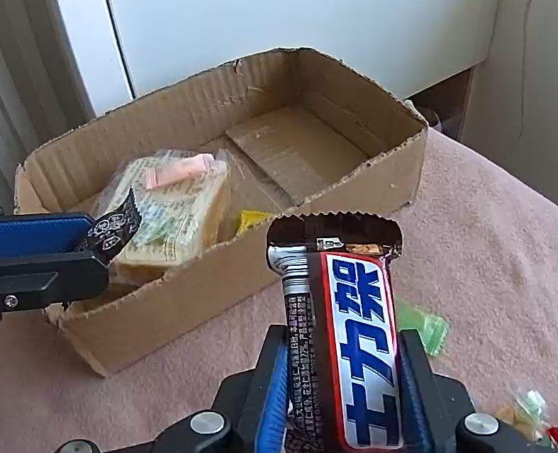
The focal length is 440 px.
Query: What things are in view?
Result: Cardboard box, packaged bread, wrapped candies, chocolate bar, pink cloth, two grippers
Query: Give the 3D distance separating pixel (365, 110) and the chocolate bar at (349, 343). Reply in plain English.
Result: They're about 255 mm apart.
Query: Distance of the chocolate bar at (349, 343) from the lens? Reply in plain English.
Result: The chocolate bar at (349, 343) sits about 106 mm away.
Query: depth of pixel (524, 23)
Reply in plain English.
Result: 567 mm from the camera.
Query: dist pixel (186, 12) to pixel (524, 23)? Reply in plain English.
Result: They're about 537 mm apart.
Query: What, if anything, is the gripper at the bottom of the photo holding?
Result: A brown-wrapped chocolate bar with blue Chinese lettering
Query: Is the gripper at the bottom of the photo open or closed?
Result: Closed around an object
